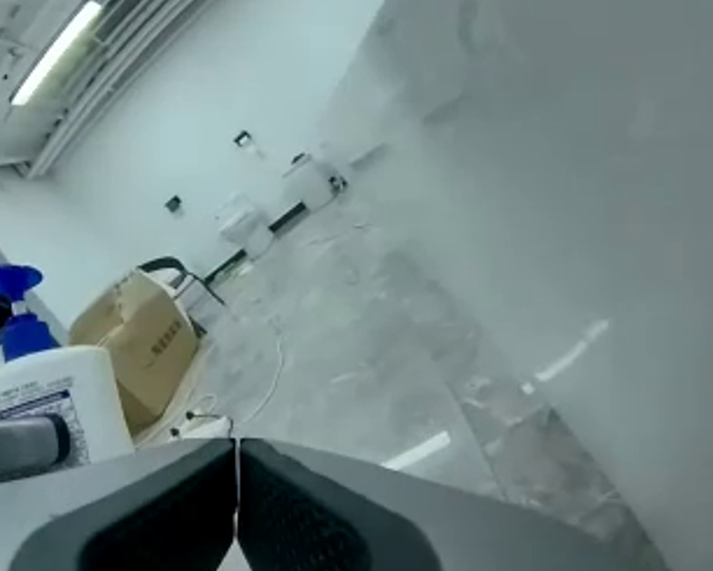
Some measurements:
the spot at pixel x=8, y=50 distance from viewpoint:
1492mm
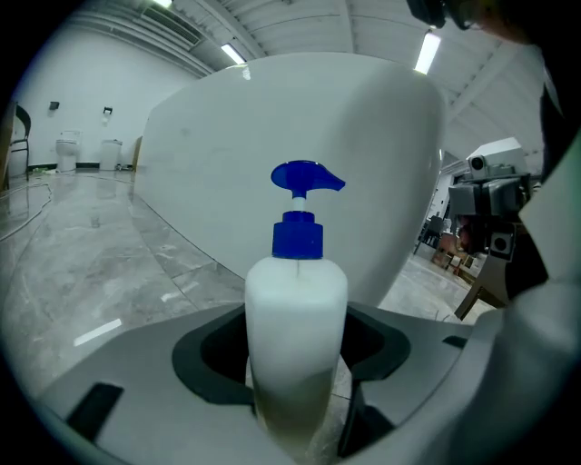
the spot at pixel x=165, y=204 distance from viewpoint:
440mm
